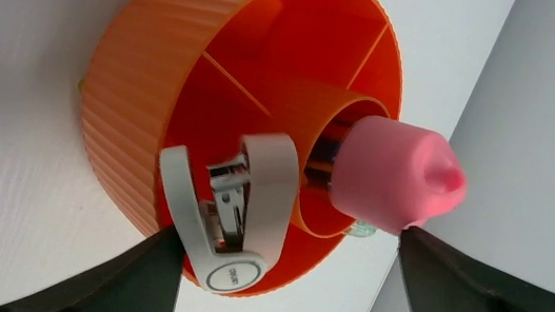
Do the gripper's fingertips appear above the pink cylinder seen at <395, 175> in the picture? no
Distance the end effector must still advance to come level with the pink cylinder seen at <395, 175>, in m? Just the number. 0.012
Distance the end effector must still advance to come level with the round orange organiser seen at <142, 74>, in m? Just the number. 0.042
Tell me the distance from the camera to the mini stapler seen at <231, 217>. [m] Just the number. 0.132
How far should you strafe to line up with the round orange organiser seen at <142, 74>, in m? 0.052 left
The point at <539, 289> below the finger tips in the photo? yes
